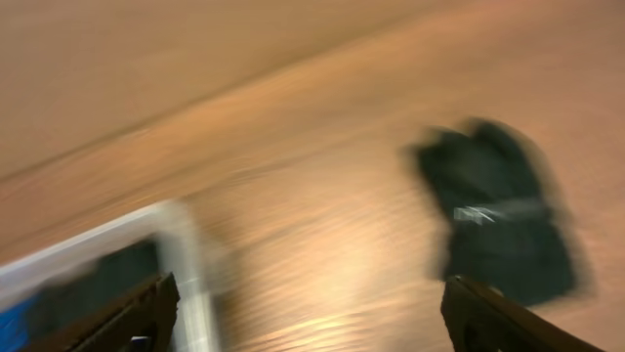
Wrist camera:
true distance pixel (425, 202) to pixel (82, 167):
54.2 cm
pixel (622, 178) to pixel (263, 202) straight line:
42.8 cm
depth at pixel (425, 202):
39.3 cm
